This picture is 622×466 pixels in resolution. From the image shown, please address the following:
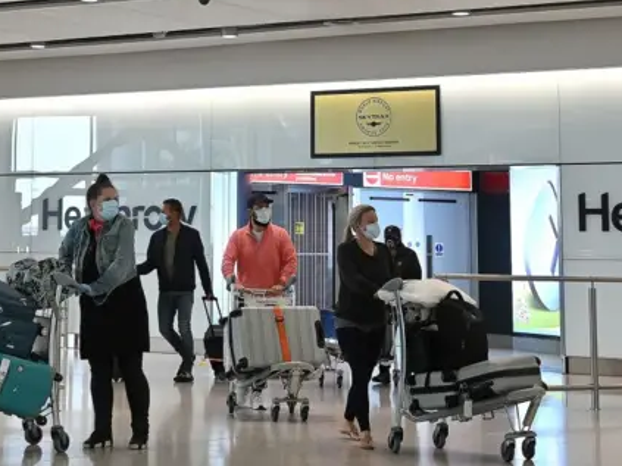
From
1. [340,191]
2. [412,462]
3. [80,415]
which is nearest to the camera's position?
[412,462]

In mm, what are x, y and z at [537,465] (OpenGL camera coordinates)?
(1282, -1316, -5720)

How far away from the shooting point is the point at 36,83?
43.7ft

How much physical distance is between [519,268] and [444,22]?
3.71 meters

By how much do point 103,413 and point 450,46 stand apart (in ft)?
21.7

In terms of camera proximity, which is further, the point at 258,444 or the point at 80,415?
the point at 80,415

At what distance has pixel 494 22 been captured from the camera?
35.6ft

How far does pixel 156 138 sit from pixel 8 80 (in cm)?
227

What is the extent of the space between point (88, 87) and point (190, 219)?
84.7 inches

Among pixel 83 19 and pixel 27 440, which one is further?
pixel 83 19

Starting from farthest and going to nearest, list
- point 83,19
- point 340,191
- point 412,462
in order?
point 340,191
point 83,19
point 412,462

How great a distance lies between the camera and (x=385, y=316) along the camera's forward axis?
6289 mm

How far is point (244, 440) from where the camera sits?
21.5 feet

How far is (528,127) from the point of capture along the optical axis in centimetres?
1117

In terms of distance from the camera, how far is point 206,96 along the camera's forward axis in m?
12.6

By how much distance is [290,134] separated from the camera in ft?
40.0

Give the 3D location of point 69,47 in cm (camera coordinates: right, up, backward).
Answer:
(-288, 221, -1219)

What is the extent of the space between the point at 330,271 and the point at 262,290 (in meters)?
5.02

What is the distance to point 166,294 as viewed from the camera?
995 centimetres

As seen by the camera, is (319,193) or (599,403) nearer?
(599,403)

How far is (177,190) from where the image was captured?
12.8 meters

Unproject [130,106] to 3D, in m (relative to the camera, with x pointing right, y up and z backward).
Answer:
(-2.32, 1.62, -13.07)

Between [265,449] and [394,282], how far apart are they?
4.29ft
